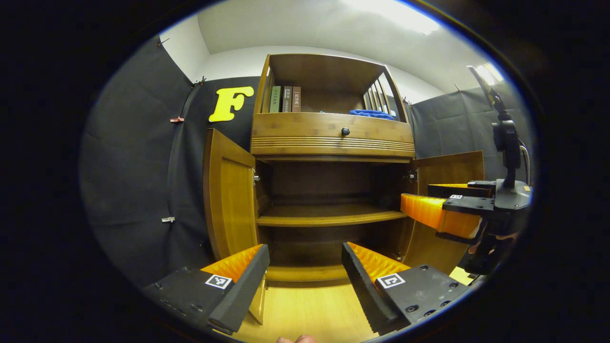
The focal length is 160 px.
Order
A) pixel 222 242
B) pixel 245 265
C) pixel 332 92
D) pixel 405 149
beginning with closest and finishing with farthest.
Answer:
pixel 245 265 < pixel 222 242 < pixel 405 149 < pixel 332 92

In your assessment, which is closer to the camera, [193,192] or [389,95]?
[193,192]

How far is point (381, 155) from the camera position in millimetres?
430

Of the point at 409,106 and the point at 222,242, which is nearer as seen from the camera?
the point at 222,242

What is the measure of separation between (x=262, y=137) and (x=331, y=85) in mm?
653

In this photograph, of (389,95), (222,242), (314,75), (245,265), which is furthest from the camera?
(389,95)

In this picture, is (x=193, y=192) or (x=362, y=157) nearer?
(x=362, y=157)

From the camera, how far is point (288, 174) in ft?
2.544

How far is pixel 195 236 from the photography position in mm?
757

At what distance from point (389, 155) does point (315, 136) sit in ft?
0.805

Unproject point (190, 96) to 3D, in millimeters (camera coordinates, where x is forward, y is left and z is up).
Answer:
(747, 841, 656)

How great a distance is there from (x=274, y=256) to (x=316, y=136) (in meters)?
0.668

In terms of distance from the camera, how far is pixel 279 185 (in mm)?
768

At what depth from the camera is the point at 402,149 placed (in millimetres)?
428

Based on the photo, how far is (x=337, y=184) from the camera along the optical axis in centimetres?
78.6

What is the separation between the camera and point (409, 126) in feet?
1.424

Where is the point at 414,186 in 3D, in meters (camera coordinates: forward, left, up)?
(0.413, -0.371, -0.043)

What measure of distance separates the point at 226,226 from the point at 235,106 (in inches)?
37.14

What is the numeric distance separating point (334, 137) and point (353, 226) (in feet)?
2.064

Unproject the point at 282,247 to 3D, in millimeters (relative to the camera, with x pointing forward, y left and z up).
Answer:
(776, 123, -468)

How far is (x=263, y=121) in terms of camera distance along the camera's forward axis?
1.419 ft

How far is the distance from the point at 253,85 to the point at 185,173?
832 mm

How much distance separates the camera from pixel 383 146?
0.432 meters
